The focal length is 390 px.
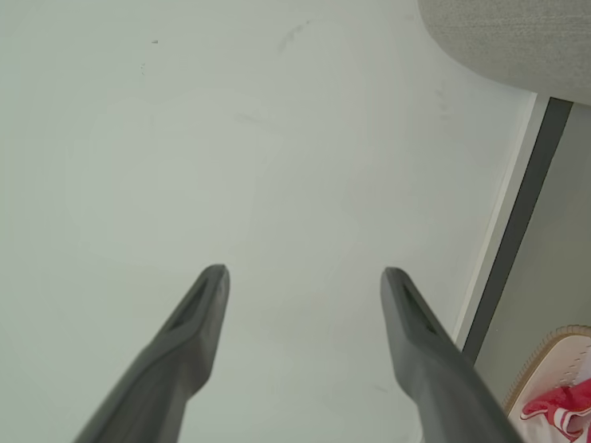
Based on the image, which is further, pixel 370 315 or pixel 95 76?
pixel 370 315

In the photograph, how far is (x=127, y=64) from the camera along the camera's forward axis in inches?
19.82

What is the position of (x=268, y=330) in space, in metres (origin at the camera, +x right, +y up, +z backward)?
(-0.054, -0.197, -0.691)

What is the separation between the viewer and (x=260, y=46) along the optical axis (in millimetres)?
512

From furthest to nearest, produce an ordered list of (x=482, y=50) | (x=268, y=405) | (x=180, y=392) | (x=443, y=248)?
1. (x=268, y=405)
2. (x=443, y=248)
3. (x=482, y=50)
4. (x=180, y=392)

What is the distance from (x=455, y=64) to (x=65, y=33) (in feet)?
1.65

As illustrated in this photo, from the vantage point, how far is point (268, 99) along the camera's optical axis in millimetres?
539

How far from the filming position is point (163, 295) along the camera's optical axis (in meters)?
0.64

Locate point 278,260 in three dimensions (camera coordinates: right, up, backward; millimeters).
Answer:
(-32, -65, -637)

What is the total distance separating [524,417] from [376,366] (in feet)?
1.07

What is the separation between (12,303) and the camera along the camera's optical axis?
0.61 m

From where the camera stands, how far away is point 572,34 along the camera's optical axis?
20.5 centimetres

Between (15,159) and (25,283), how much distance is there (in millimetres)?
199

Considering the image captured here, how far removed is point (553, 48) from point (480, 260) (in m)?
0.51

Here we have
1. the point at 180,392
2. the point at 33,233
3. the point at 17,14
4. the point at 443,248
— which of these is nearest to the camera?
the point at 180,392

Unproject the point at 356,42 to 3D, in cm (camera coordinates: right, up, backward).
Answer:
(7.8, 23.4, -52.2)

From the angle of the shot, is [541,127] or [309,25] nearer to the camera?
[309,25]

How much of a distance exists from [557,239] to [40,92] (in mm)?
768

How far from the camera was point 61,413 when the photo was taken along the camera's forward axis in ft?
2.34

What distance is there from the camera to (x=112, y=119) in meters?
0.53

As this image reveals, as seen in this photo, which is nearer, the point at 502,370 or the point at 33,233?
the point at 33,233

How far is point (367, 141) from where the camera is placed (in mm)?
575

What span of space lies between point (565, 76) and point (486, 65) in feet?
0.31
